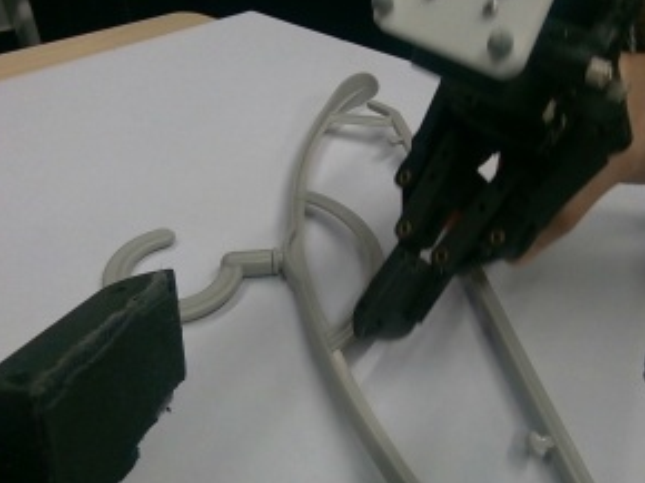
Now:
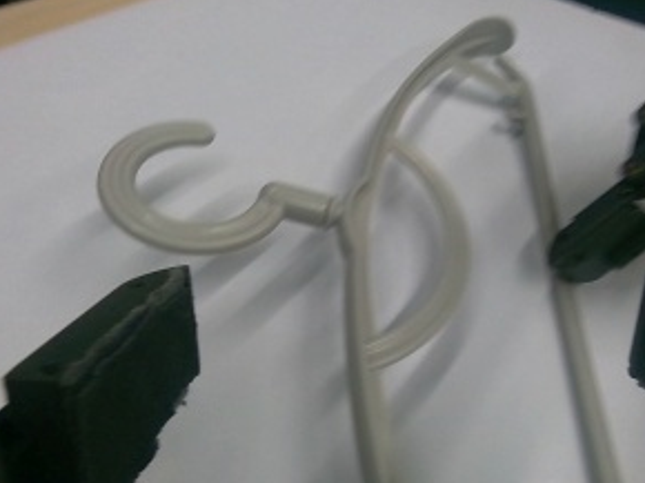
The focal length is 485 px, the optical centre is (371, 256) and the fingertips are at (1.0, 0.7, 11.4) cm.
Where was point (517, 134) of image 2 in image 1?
[395, 156]
